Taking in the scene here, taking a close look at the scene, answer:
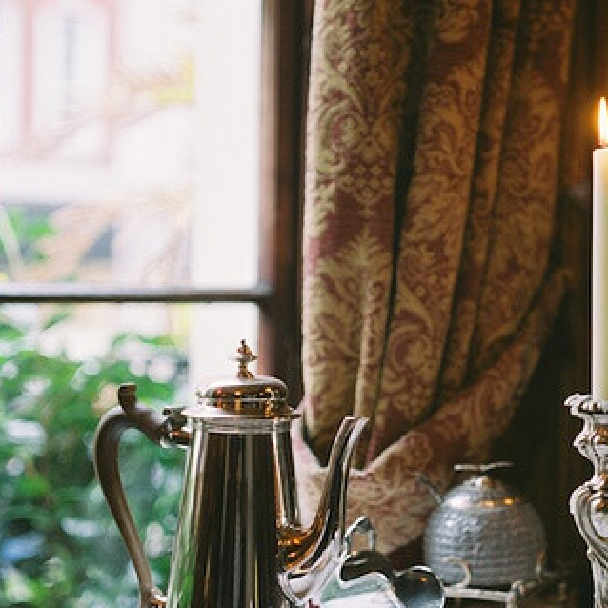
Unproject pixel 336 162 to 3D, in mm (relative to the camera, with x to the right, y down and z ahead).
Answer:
(36, -156, 1540)

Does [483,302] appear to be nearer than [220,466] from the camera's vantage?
No

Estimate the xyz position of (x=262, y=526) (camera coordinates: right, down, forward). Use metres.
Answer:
(-0.03, 0.18, 1.12)

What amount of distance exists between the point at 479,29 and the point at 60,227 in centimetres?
52

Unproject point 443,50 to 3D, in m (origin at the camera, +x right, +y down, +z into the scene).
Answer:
(0.16, -0.28, 1.55)

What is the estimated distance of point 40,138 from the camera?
5.20 ft

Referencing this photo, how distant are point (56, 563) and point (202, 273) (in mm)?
378

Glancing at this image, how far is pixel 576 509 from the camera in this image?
113 centimetres

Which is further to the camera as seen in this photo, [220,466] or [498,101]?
[498,101]

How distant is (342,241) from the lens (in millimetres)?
1541

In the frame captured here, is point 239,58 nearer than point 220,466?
No

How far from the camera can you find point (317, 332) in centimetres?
156

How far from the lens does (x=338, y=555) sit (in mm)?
1175

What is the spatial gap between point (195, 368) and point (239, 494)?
1.87 feet

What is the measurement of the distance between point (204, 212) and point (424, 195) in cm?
30

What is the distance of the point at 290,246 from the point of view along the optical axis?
1.73m

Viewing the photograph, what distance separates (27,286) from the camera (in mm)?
1567

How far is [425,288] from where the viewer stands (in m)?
1.54

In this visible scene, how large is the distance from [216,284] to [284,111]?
0.76 ft

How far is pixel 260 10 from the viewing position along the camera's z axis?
1.72 metres

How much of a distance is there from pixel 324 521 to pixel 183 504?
0.39 feet
